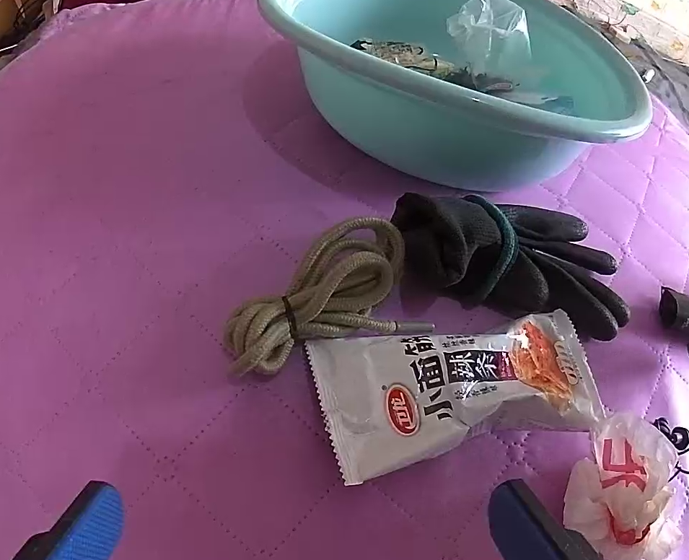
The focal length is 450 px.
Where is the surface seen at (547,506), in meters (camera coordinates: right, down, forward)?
(0.104, 0.106, 0.182)

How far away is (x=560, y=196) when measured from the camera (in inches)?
11.84

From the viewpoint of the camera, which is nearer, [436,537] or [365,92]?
[436,537]

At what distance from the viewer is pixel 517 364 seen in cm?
19.8

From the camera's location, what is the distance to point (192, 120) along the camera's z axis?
29.4 centimetres

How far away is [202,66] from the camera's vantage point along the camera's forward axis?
336 millimetres

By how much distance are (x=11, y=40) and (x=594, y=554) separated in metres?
1.425

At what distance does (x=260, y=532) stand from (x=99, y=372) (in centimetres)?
11.0

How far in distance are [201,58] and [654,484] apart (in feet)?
1.410

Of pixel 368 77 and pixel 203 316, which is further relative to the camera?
pixel 203 316

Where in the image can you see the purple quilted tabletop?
(36,263)

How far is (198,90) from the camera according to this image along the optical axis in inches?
12.41

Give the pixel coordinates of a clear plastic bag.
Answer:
(490, 25)

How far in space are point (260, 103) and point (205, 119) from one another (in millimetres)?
43

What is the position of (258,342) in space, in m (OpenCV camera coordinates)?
(-0.035, 0.025, 0.179)

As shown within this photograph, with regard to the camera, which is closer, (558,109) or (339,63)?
(339,63)

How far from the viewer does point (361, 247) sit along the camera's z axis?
20.5 cm

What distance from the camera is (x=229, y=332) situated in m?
0.188

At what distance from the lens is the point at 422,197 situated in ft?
0.721
